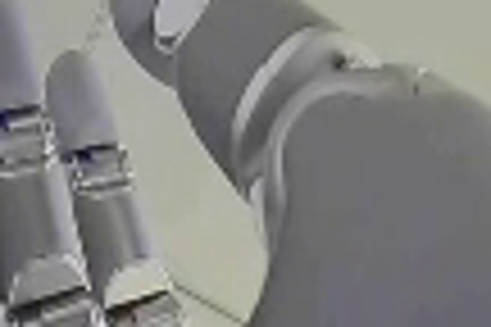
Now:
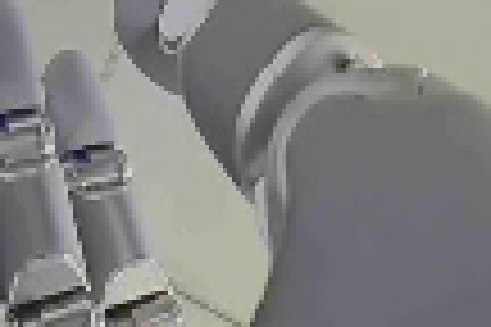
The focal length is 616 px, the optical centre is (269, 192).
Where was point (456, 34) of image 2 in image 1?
[435, 21]
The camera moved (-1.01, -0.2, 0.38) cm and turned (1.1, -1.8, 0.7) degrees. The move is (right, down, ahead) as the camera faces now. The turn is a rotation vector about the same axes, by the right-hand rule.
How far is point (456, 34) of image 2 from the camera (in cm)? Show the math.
In image 1: (435, 21)
Lens distortion: too large to triangulate
Depth by eye ≈ 147.9 cm
